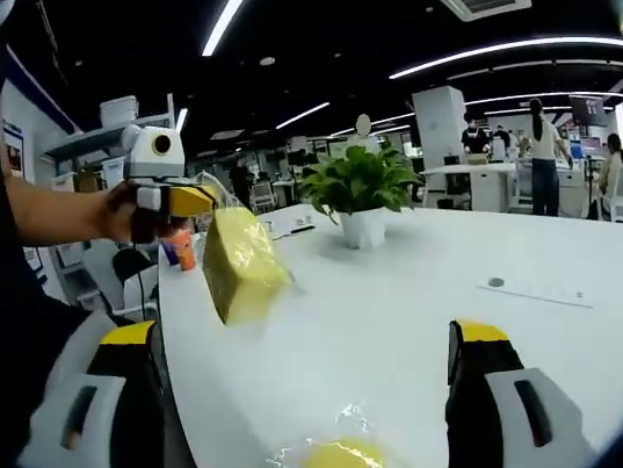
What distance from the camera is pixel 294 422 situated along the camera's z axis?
235 mm

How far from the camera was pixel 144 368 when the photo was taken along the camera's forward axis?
0.063 meters

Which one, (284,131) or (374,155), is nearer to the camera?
(374,155)

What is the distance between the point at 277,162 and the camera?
5.961m

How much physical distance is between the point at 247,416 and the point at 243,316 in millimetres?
189

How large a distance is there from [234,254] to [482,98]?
237.90 inches

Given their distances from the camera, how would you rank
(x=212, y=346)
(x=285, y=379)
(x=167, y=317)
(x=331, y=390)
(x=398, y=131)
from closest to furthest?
(x=331, y=390) → (x=285, y=379) → (x=212, y=346) → (x=167, y=317) → (x=398, y=131)

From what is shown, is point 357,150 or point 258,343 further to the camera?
point 357,150

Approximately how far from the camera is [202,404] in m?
0.262

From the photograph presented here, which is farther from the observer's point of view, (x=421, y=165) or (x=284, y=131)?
(x=284, y=131)

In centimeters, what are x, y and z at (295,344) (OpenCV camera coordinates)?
(-2.7, 19.0, 39.0)

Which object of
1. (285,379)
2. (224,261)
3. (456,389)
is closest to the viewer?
(456,389)

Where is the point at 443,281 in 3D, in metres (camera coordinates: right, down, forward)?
(0.290, 0.108, 0.475)

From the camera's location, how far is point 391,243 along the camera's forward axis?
2.509ft

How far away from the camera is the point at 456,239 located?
665 millimetres

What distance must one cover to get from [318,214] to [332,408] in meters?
1.234

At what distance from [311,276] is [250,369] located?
13.33 inches

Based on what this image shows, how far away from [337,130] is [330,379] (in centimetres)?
602.7

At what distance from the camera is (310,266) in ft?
2.359

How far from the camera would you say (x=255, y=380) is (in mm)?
314

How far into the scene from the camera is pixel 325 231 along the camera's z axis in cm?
106.0

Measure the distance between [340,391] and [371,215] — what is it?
526mm

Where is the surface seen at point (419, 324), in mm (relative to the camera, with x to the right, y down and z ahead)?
(184, 157, 370)
